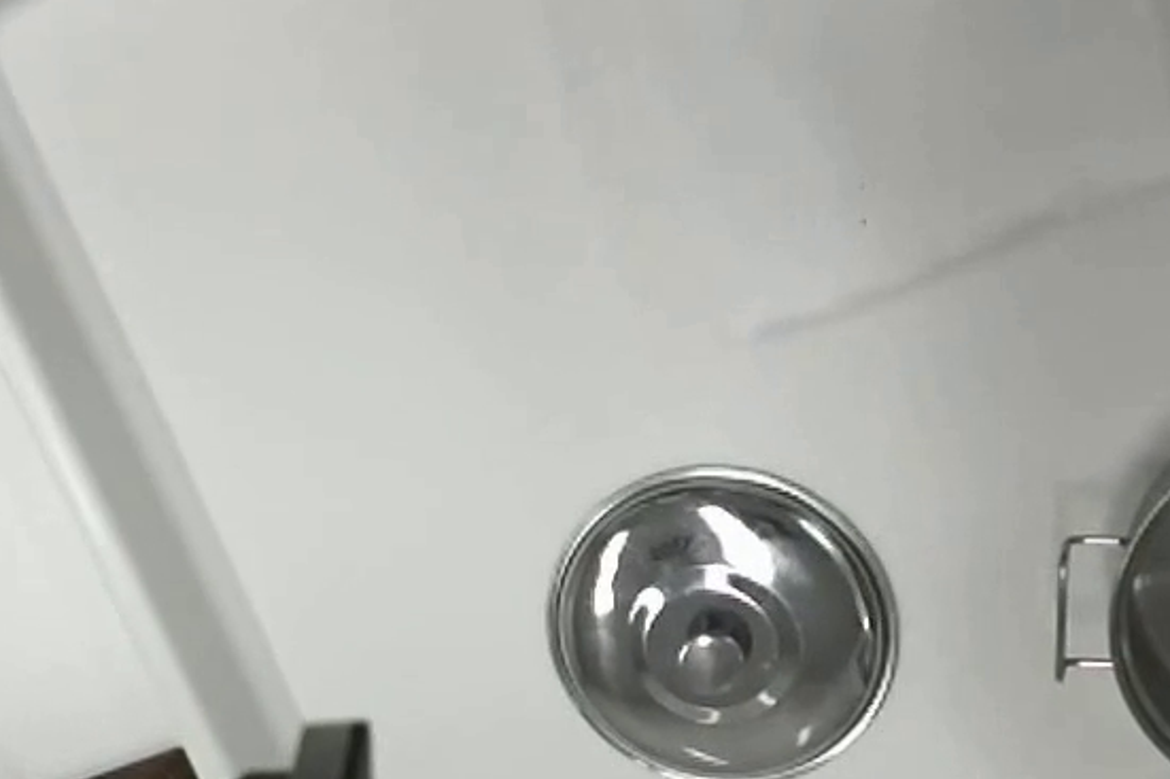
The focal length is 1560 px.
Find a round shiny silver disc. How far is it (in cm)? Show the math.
Position in the image: (723, 614)
Endpoints: (551, 626), (895, 626)
Apparent size = 895 − 551 = 344 px
True size ≈ 9.2 cm
Depth = focal length × true size / apparent size = 1560 × 9.2 / 344 = 41.7 cm
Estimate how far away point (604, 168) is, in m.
0.379
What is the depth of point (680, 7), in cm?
35.9
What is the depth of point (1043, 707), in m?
0.406
